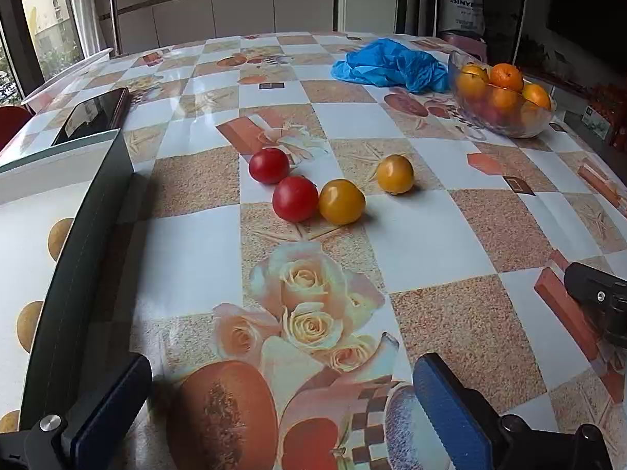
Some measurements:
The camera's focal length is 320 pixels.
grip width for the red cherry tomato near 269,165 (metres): 0.023
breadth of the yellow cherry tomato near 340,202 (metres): 0.023
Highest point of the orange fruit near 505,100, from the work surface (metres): 0.047
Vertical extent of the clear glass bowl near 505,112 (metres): 0.042
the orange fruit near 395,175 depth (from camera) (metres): 0.165
